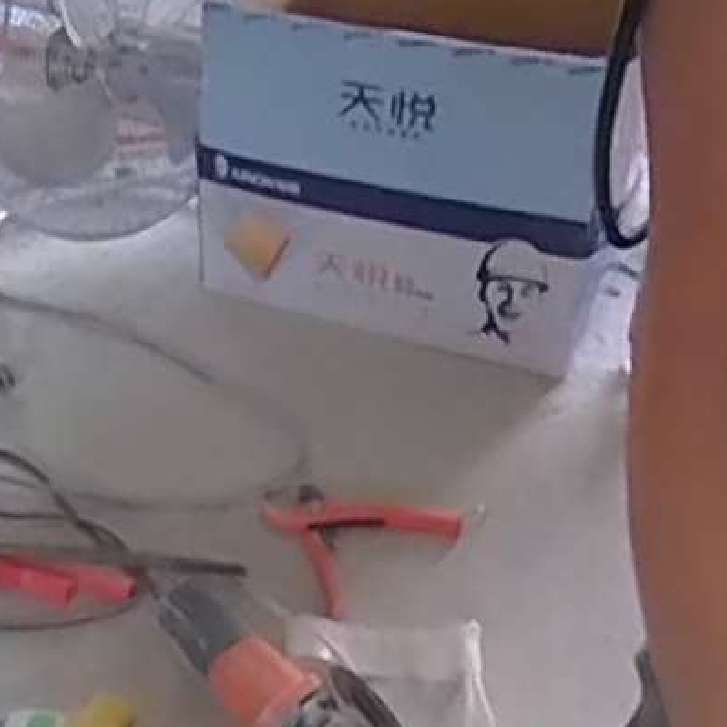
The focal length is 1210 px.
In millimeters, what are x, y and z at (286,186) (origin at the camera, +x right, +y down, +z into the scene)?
(-97, -223, 1541)

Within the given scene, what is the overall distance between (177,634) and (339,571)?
196 millimetres

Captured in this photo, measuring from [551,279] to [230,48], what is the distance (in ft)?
1.564

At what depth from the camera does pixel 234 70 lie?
1472 mm

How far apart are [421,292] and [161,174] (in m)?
0.563

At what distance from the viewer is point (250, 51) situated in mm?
1456

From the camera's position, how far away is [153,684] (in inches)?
41.31

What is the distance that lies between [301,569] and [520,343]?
49.8 cm

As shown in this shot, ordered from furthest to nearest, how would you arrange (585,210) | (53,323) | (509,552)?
(53,323) → (585,210) → (509,552)

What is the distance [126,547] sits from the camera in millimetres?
1199

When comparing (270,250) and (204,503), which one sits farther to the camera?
(270,250)

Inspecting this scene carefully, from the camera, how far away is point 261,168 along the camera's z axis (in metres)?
1.533

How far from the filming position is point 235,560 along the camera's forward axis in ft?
3.950

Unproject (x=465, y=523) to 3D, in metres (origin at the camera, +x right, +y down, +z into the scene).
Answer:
(0.108, 0.170, 1.283)

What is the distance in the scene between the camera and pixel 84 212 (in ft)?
5.924

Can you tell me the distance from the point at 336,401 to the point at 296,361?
97 millimetres

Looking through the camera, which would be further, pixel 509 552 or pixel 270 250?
pixel 270 250

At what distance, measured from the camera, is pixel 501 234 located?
1.481 m

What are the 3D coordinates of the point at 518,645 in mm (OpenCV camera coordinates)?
(146, 265, 1132)

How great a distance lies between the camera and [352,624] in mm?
1152

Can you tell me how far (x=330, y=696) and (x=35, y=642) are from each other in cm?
28.6

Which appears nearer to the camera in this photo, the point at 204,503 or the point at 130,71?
the point at 204,503

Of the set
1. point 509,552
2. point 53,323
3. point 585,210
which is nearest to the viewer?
point 509,552
